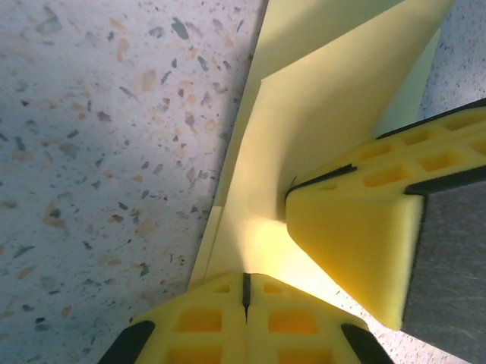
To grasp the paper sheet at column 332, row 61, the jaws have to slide right.
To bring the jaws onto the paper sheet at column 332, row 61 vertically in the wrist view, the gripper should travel 6.4 cm up.
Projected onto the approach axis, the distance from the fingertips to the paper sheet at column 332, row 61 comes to 3.9 cm.
